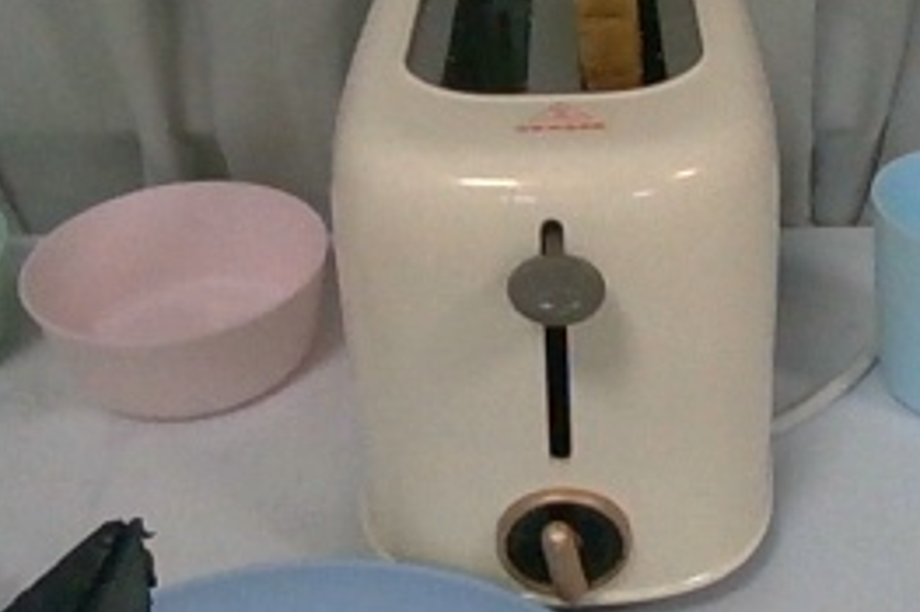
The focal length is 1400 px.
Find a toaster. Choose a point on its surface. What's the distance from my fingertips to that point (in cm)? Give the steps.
Where the fingertips would meet: pixel (660, 528), depth ≈ 10.0 cm
Toaster: pixel (554, 243), depth ≈ 35.9 cm
Forward = object depth − fingertip depth = 35.9 − 10.0 = 25.9 cm
Right of the fingertips ≈ -0.7 cm
Down from the fingertips ≈ -1.6 cm
Total distance = √(forward² + right² + down²) = √(25.9² + (-0.7)² + (-1.6)²) = 26.0 cm
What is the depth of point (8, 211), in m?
0.619
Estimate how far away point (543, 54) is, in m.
0.432
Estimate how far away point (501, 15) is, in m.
0.504
